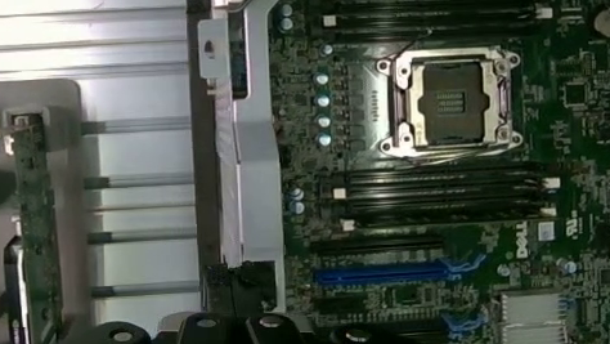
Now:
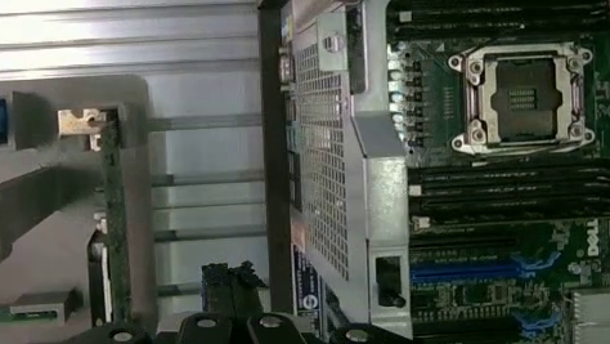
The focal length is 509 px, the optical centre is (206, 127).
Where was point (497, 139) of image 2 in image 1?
[424, 142]
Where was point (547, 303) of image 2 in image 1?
[476, 305]
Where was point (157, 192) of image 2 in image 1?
[90, 195]
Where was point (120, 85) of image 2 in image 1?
[48, 89]
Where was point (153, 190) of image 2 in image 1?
[86, 192]
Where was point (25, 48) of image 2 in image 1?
out of view
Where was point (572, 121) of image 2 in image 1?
[499, 124]
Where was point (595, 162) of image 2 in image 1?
[523, 165]
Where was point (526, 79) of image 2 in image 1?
[455, 82]
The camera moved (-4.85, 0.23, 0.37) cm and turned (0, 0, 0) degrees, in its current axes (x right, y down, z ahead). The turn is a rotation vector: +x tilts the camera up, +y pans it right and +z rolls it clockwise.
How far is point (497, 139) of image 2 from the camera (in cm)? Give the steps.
Match in image 1: (424, 142)
Lens distortion: small
Corrected for the turn = (424, 142) rotated by (0, 0, 0) degrees = (424, 142)
Disparity in x = 424 − 497 = -73 px
Pixels from centre = 424 − 206 = 218 px
Depth = (focal length × move right − pixels from centre × move ahead) / disparity = (509 × (-4.85) − 218 × 0.37) / (-73) = (-2468.65 − 80.66) / (-73) = -2549.31 / (-73) = 34.9 cm
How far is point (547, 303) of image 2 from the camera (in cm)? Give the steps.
Match in image 1: (476, 305)
Lens distortion: small
Corrected for the turn = (476, 305) rotated by (0, 0, 0) degrees = (476, 305)
Disparity in x = 476 − 547 = -71 px
Pixels from centre = 476 − 206 = 270 px
Depth = (focal length × move right − pixels from centre × move ahead) / disparity = (509 × (-4.85) − 270 × 0.37) / (-71) = (-2468.65 − 99.9) / (-71) = -2568.55 / (-71) = 36.2 cm
